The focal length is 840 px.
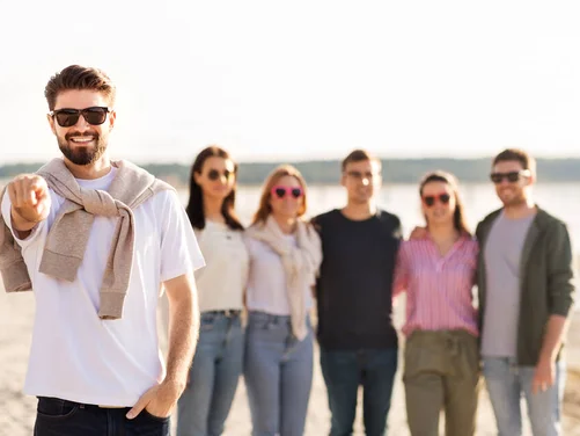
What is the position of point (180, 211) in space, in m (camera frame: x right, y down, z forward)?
(-0.38, -0.02, 2.90)

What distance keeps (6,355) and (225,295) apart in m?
6.66

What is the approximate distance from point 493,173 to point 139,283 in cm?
301

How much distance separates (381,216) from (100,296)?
3032 millimetres

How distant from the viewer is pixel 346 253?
527cm

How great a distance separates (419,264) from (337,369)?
0.82 m

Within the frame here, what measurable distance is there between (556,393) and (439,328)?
76 centimetres

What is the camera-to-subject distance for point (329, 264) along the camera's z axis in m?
5.31

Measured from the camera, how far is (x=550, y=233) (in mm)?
4969

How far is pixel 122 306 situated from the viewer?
105 inches

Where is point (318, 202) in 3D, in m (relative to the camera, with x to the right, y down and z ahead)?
(2.23, -1.21, 65.12)

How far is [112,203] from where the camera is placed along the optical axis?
8.85 feet

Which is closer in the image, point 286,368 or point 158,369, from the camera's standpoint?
point 158,369

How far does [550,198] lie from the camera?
67.4m

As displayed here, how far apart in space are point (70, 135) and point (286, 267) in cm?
259

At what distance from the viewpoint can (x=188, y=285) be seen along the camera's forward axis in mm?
2921

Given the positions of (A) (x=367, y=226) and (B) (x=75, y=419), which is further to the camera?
(A) (x=367, y=226)

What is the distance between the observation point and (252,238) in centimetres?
534

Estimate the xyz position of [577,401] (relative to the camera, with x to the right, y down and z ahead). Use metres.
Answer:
(3.18, 2.03, 9.41)

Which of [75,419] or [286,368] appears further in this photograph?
[286,368]

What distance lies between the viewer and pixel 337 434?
528cm
